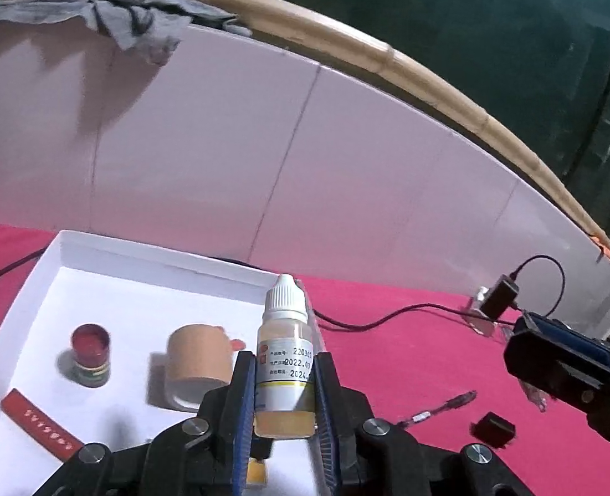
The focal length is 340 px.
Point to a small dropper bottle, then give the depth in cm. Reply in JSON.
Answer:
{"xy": [285, 358], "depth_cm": 10.6}

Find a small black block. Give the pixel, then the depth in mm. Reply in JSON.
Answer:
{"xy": [493, 428], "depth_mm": 296}

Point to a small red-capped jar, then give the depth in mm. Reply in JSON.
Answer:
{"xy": [91, 355], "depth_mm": 181}

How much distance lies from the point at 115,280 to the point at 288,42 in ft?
1.002

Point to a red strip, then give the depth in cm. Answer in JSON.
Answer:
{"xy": [43, 427], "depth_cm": 14.3}

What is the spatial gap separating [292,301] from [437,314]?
0.445m

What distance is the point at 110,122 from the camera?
274mm

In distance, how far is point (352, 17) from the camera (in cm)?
43.8

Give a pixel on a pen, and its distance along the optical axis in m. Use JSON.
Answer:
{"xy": [447, 405], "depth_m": 0.328}

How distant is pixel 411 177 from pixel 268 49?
0.237 metres

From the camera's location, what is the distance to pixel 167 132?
0.986 ft

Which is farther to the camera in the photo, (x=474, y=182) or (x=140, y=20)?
(x=474, y=182)

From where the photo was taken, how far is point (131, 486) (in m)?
0.055

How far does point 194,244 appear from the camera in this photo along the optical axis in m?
0.378

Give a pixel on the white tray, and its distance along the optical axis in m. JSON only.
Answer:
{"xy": [10, 319], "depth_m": 0.169}

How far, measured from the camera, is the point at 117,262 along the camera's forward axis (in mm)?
292

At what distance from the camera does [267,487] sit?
192 mm

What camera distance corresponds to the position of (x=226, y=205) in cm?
36.5

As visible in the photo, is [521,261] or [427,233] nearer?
[427,233]

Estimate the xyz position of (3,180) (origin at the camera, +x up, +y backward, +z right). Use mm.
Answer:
(84, -251, -317)

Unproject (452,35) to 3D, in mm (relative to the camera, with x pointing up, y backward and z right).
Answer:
(405, -509, 283)

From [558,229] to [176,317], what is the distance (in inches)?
30.49

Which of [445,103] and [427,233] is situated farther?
[427,233]
